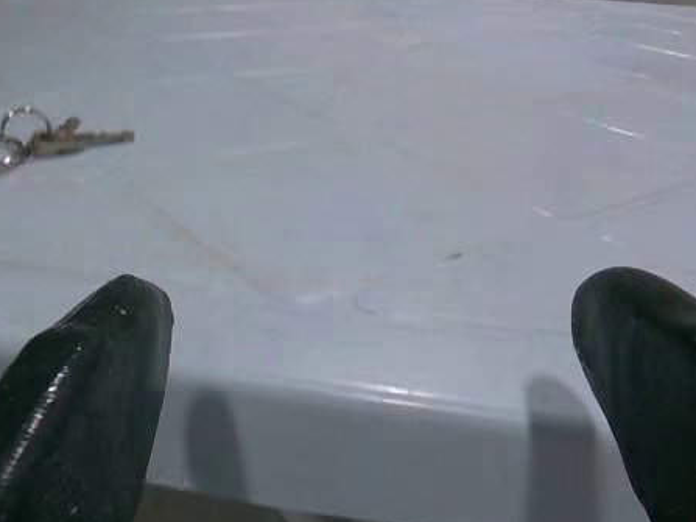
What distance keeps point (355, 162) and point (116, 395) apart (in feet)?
0.674

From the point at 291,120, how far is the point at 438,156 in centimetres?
7.7

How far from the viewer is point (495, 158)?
0.939 feet

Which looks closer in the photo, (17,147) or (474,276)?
(474,276)

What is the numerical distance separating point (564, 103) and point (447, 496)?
28.4 centimetres

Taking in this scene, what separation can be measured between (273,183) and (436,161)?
0.249 feet

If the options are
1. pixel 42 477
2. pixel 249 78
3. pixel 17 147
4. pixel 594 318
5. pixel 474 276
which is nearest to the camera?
pixel 42 477

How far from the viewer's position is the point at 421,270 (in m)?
0.196

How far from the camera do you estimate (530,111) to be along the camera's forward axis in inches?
13.89

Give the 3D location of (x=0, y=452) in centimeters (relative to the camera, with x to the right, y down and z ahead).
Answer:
(-3.2, 1.8, 5.8)

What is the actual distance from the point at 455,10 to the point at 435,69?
0.248 metres

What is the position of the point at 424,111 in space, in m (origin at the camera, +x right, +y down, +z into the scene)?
(0.040, -0.079, 0.338)

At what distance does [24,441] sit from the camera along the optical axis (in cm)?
6.0

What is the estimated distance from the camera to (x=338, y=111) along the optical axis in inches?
12.92

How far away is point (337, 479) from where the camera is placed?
0.153m

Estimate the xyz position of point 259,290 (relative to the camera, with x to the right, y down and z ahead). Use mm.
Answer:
(-25, 8, 181)

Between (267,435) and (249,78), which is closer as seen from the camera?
(267,435)

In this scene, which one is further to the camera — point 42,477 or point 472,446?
point 472,446

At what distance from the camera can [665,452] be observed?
3.12 inches

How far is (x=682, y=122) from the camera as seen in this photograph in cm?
35.2

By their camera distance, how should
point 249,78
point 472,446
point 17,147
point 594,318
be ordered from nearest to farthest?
point 594,318 < point 472,446 < point 17,147 < point 249,78

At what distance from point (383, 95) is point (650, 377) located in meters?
0.298

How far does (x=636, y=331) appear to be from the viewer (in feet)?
0.282
